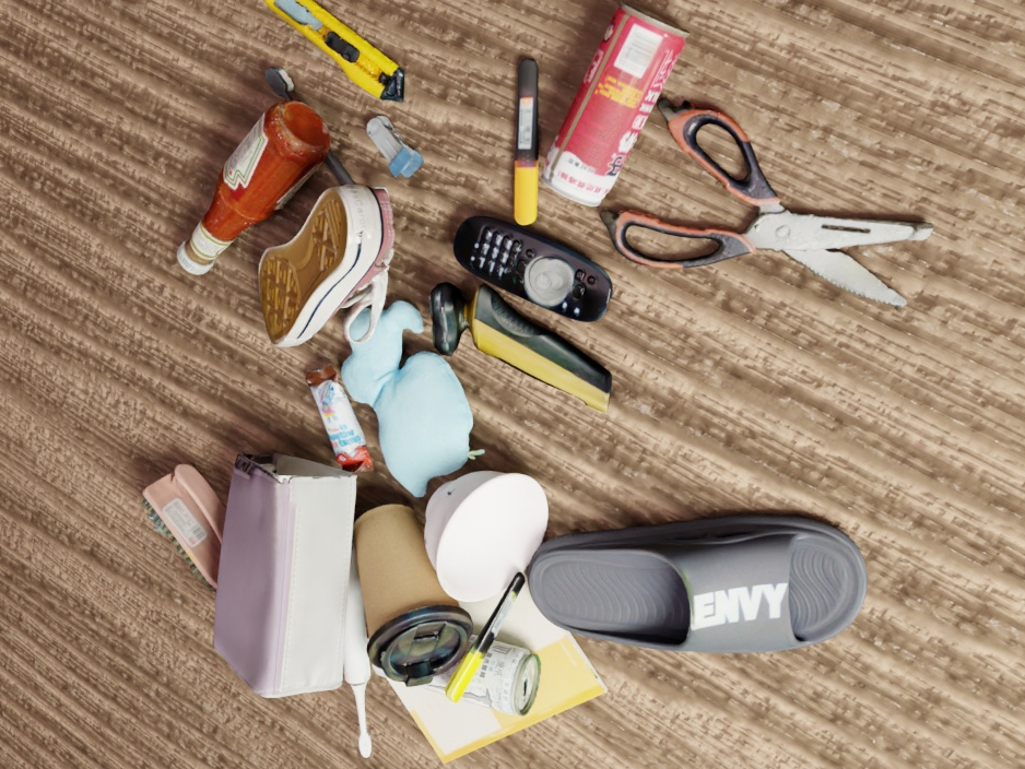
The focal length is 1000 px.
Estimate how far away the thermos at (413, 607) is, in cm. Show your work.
Edges: (358, 518), (442, 675)
Real size parallel to the image plane ≈ 15.4 cm
Size in the image = √((442 − 358)² + (675 − 518)²) = 178 px
Distance from the camera = focal length × real size / size in the image = 1000 × 15.4 / 178 = 86.5 cm
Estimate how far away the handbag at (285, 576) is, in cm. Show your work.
Edges: (292, 456), (275, 698)
Real size parallel to the image plane ≈ 22.4 cm
Size in the image = √((292 − 275)² + (698 − 456)²) = 243 px
Distance from the camera = focal length × real size / size in the image = 1000 × 22.4 / 243 = 92.2 cm
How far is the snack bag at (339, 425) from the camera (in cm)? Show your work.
Edges: (320, 367), (359, 472)
Real size parallel to the image plane ≈ 10.3 cm
Size in the image = √((359 − 320)² + (472 − 367)²) = 112 px
Distance from the camera = focal length × real size / size in the image = 1000 × 10.3 / 112 = 92.0 cm
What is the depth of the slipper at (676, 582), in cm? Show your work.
Edges: (528, 582), (867, 582)
Real size parallel to the image plane ≈ 26.3 cm
Size in the image = 867 − 528 = 339 px
Distance from the camera = focal length × real size / size in the image = 1000 × 26.3 / 339 = 77.6 cm
